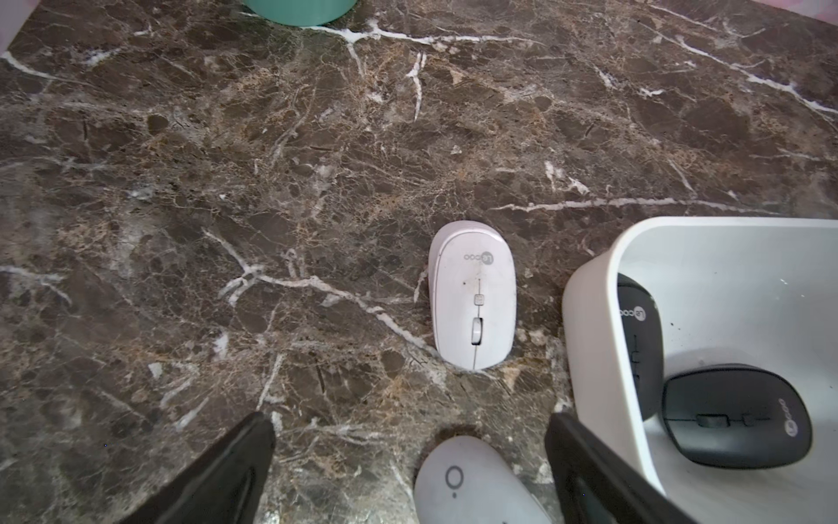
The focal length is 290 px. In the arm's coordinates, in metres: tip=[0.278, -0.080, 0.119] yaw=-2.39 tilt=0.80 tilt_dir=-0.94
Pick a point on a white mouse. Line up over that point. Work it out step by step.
White mouse: at (469, 257)
Going straight down, the gripper lands at: (389, 396)
Gap right in the image ≈ 0.049 m
Gap up in the image ≈ 0.082 m
Image right, in the arm's axes = (cos(yaw), sin(yaw)) = (cos(-2.39), sin(-2.39)) = (-0.731, -0.683)
Image up, in the arm's axes = (-sin(yaw), cos(yaw)) = (0.683, -0.731)
Move = gap right * image right + gap up * image up = 0.049 * (-0.731, -0.683) + 0.082 * (0.683, -0.731) = (0.020, -0.093) m
New position = tip + move = (0.278, -0.080) + (0.020, -0.093) = (0.298, -0.173) m
Distance to move = sqrt(0.020^2 + (-0.093)^2) = 0.095 m
Lined up before the move (within 0.02 m)? 0.095 >= 0.02, so no
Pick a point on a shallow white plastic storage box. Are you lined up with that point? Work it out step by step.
Shallow white plastic storage box: at (740, 279)
Going straight down, the gripper lands at: (389, 396)
Gap right in the image ≈ 0.249 m
Gap up in the image ≈ 0.073 m
Image right, in the arm's axes = (cos(yaw), sin(yaw)) = (cos(-2.39), sin(-2.39)) = (-0.731, -0.683)
Image up, in the arm's axes = (-sin(yaw), cos(yaw)) = (0.683, -0.731)
Move = gap right * image right + gap up * image up = 0.249 * (-0.731, -0.683) + 0.073 * (0.683, -0.731) = (-0.132, -0.223) m
New position = tip + move = (0.278, -0.080) + (-0.132, -0.223) = (0.146, -0.303) m
Distance to move = sqrt((-0.132)^2 + (-0.223)^2) = 0.259 m
Lined up (within 0.02 m)? 0.259 >= 0.02, so no
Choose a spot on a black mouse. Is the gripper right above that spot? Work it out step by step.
Black mouse: at (734, 415)
Going straight down, the gripper lands at: (389, 396)
Gap right in the image ≈ 0.215 m
Gap up in the image ≈ -0.010 m
Image right, in the arm's axes = (cos(yaw), sin(yaw)) = (cos(-2.39), sin(-2.39)) = (-0.731, -0.683)
Image up, in the arm's axes = (-sin(yaw), cos(yaw)) = (0.683, -0.731)
Move = gap right * image right + gap up * image up = 0.215 * (-0.731, -0.683) + (-0.010) * (0.683, -0.731) = (-0.164, -0.140) m
New position = tip + move = (0.278, -0.080) + (-0.164, -0.140) = (0.114, -0.220) m
Distance to move = sqrt((-0.164)^2 + (-0.140)^2) = 0.216 m
Lined up (within 0.02 m)? 0.216 >= 0.02, so no
